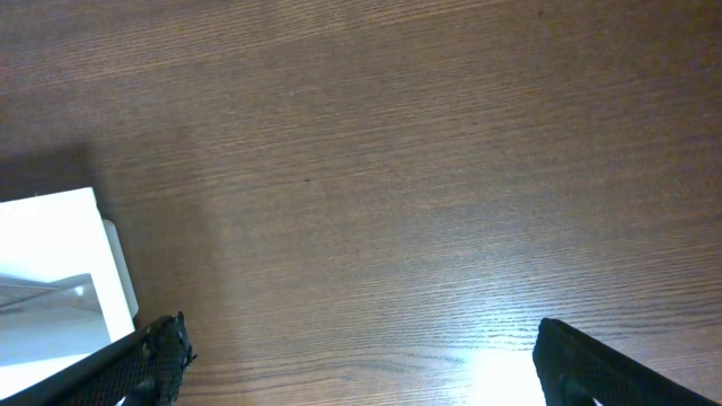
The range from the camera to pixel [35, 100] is 0.30 m.
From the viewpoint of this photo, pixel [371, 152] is 0.29 m away.
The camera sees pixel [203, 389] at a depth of 0.32 m.
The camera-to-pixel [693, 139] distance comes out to 0.28 m.
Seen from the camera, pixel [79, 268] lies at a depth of 0.31 m.
